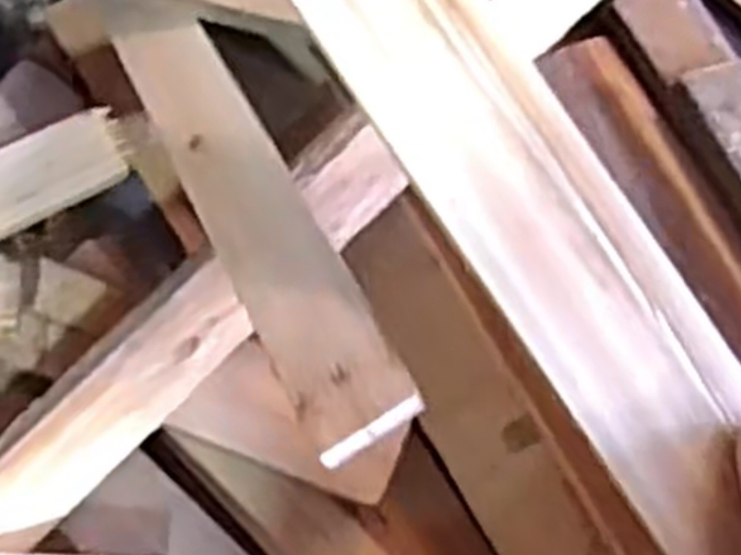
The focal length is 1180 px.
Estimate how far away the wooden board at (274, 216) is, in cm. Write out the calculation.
Opposite edges: (141, 9), (377, 443)
Physical size: about 25.0 cm
Size in pixels = sqrt((377 - 141)^2 + (443 - 9)^2) = 494 px
Depth = focal length * physical size / size in pixels = 1180 * 25.0 / 494 = 59.7 cm
